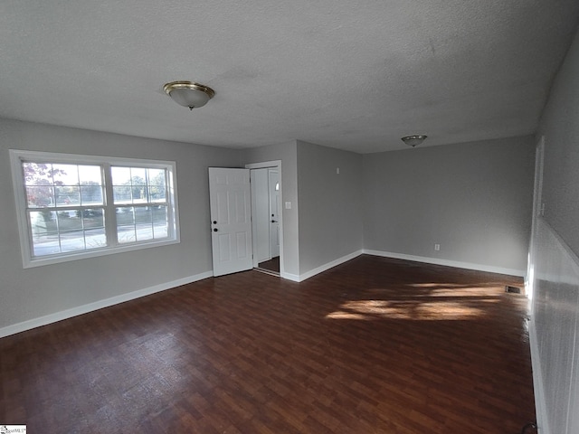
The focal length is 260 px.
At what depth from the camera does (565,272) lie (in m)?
1.18

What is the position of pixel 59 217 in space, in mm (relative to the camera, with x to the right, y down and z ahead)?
(-2895, 6, 3250)

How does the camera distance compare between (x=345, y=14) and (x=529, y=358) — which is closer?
(x=345, y=14)

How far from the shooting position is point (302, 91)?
2184 millimetres

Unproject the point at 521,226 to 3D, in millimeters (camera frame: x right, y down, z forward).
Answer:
(3980, 163, 4434)

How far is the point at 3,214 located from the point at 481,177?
22.8 feet

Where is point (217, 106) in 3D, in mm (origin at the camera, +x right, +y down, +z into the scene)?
(-701, -1080, 2520)

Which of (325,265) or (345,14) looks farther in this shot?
(325,265)

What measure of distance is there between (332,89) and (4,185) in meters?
3.64

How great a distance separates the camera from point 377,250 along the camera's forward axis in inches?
243

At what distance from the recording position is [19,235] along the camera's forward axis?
9.68 feet

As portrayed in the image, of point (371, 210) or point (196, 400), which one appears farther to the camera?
point (371, 210)

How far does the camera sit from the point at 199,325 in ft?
10.0

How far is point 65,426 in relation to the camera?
1.75 m

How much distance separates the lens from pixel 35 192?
3088 mm

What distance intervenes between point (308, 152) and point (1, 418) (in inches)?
174

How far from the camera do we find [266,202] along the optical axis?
5871mm

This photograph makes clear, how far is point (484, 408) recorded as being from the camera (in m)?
1.81

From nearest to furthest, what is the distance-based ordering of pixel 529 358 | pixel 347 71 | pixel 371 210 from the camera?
pixel 347 71 < pixel 529 358 < pixel 371 210

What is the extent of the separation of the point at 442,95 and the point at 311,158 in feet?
8.14

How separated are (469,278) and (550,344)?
10.7 ft

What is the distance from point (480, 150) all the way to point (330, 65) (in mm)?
4360

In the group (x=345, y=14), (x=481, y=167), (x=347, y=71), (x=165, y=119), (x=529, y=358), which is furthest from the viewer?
(x=481, y=167)
